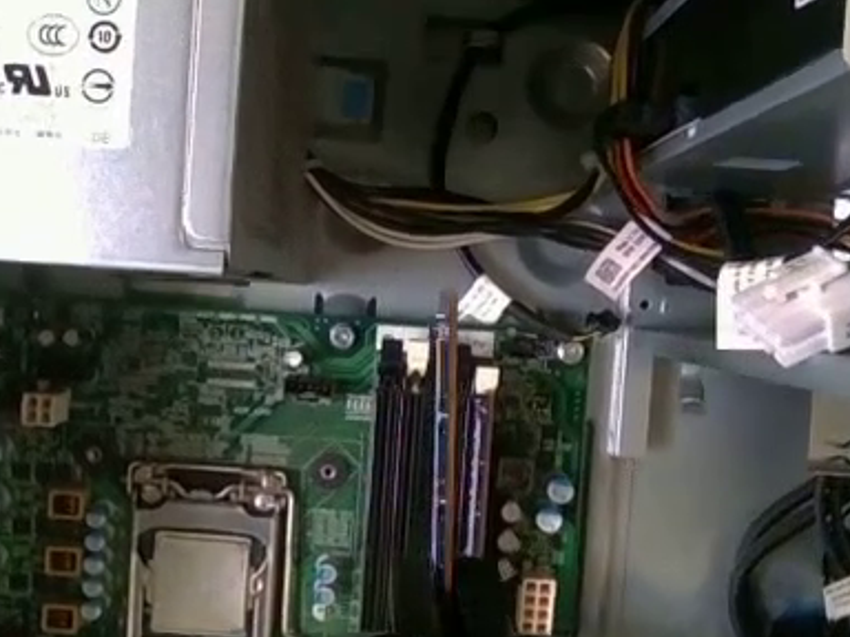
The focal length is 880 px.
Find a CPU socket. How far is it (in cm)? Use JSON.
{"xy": [213, 525], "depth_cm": 27.6}
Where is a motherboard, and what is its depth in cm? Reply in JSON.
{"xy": [91, 496], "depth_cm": 27.9}
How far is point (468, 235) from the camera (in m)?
0.28
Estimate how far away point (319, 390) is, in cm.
27.0
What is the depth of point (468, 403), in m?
0.28
